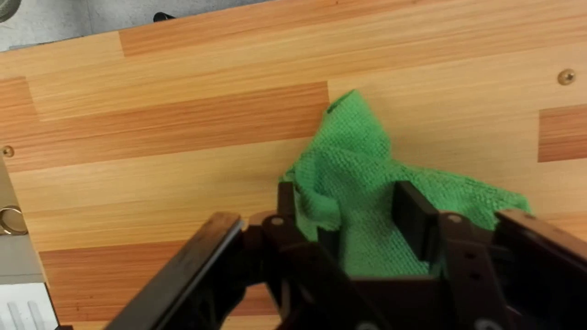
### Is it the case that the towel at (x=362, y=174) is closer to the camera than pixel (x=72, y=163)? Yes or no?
Yes

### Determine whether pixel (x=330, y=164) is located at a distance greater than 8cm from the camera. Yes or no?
Yes

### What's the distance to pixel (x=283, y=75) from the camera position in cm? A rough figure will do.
20cm

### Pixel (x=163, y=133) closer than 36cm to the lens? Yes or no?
Yes

